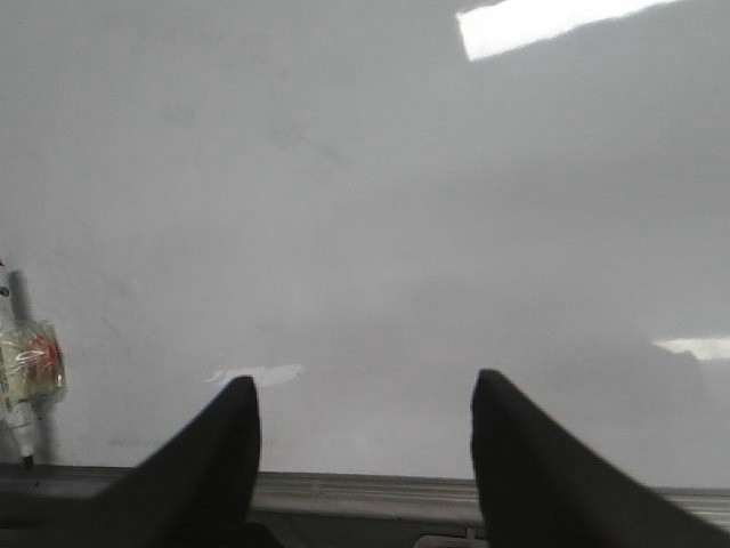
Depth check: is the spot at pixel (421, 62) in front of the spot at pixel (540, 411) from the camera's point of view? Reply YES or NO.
NO

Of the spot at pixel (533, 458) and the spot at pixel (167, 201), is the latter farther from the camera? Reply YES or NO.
YES

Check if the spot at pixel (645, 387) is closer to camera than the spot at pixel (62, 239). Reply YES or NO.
YES

